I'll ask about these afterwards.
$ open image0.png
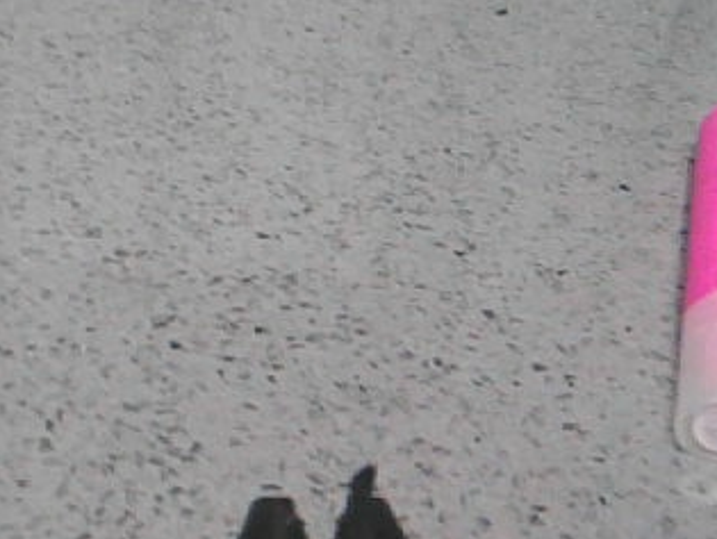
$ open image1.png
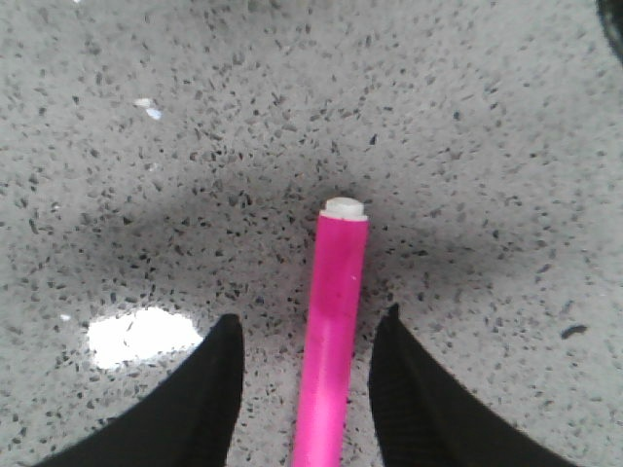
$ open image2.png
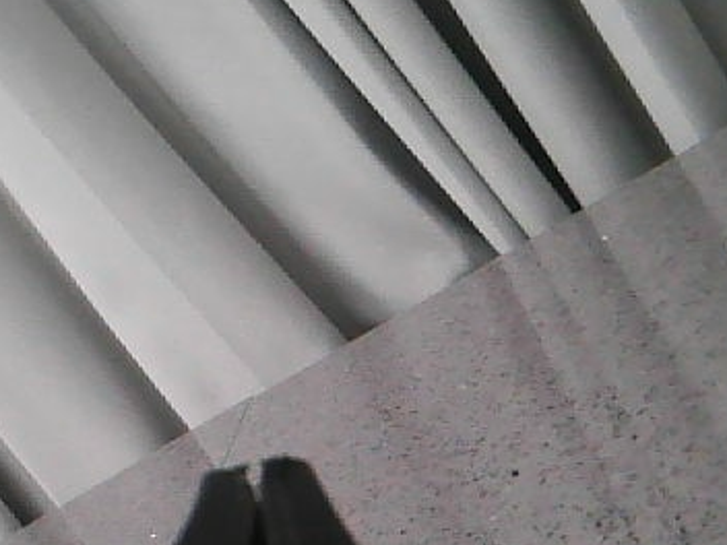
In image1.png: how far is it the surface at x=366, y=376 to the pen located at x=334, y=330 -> 2.8 cm.
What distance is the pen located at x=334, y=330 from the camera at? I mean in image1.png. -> 15.1 cm.
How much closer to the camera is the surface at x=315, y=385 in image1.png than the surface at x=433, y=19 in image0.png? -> 21.4 cm.
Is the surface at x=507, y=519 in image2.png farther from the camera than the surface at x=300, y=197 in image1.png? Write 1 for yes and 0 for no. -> 1
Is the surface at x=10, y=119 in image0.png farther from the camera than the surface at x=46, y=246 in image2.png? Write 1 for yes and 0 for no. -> 0
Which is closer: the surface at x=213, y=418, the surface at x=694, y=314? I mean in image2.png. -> The surface at x=694, y=314.
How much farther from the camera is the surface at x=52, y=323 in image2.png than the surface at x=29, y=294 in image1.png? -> 53.9 cm.
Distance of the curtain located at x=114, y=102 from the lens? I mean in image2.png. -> 63.9 cm.
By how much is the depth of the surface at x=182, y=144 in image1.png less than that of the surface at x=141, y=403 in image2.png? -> 56.1 cm.
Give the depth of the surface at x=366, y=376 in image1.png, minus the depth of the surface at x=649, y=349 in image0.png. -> -6.8 cm.
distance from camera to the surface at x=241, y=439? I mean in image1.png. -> 16.4 cm.
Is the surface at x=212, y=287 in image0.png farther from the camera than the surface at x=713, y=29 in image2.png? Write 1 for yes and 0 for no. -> 0
